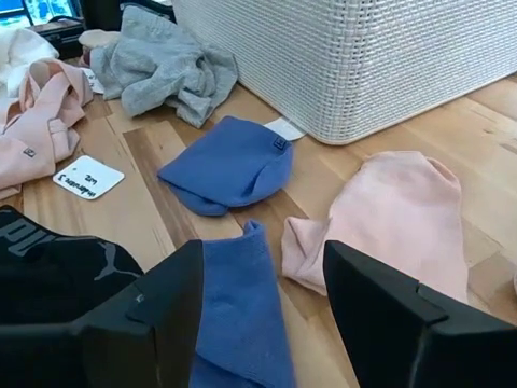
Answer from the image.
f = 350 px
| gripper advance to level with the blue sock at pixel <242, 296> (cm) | 5.7 |
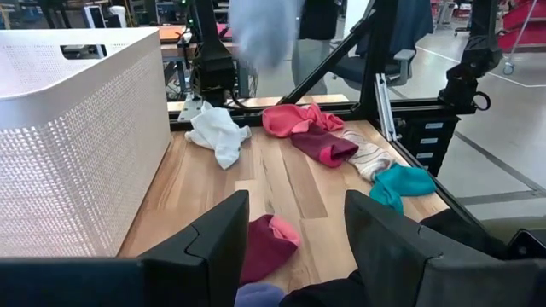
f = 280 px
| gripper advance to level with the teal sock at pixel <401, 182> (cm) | 29.3 |
